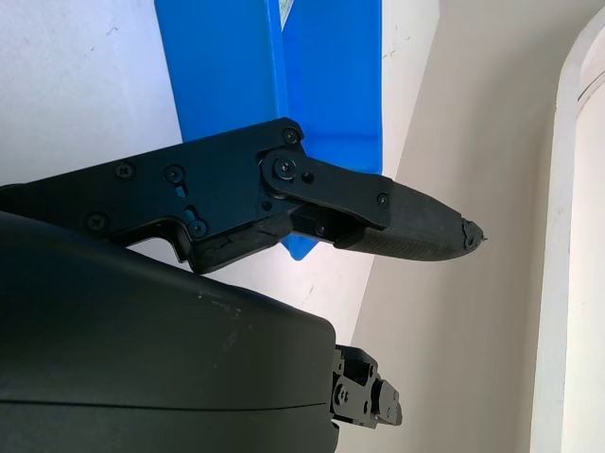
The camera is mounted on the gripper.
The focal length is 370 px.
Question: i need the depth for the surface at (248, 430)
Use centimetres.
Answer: Roughly 7.1 centimetres from the viewpoint.

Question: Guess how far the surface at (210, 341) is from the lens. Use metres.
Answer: The depth is 0.066 metres.

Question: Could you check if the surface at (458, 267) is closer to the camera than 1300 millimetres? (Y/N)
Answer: Y

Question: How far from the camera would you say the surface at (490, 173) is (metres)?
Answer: I'd estimate 0.802 metres.

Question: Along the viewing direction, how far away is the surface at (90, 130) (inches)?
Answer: It's about 6.5 inches away.

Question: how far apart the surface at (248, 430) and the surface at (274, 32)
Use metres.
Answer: The distance is about 0.154 metres.

